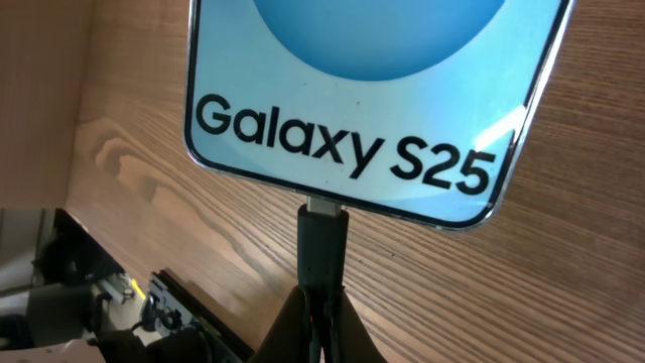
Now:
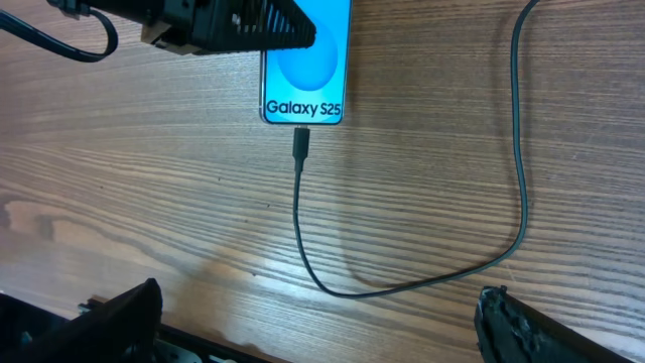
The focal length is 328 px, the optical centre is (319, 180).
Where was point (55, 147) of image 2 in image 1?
hidden
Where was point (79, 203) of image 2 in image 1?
[188, 178]
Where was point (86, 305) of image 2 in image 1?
[157, 274]
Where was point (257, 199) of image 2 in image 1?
[382, 243]
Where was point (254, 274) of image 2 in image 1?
hidden
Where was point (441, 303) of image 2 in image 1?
out of view
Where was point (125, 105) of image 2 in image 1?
hidden
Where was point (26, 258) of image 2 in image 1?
[120, 209]
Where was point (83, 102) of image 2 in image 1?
hidden
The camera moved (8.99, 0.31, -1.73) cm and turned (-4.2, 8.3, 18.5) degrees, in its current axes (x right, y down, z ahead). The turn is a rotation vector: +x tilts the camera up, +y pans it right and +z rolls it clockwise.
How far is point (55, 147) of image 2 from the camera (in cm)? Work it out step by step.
Same point in image 1: hidden, so can't triangulate
Estimated depth: about 45.5 cm
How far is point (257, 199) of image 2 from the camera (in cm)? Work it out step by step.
Same point in image 1: (382, 243)
Lens distortion: small
With the camera's turn undone = (382, 243) rotated by (4.2, -8.3, -18.5) degrees = (347, 203)
Shift in x = 347 - 257 = 90 px
Pixels from centre = 347 - 319 = 28 px
Depth = (focal length * move right - pixels from centre * move ahead) / shift = (328 * 8.99 - 28 * (-1.73)) / 90 = (2948.72 - (-48.44)) / 90 = 2997.16 / 90 = 33.3 cm
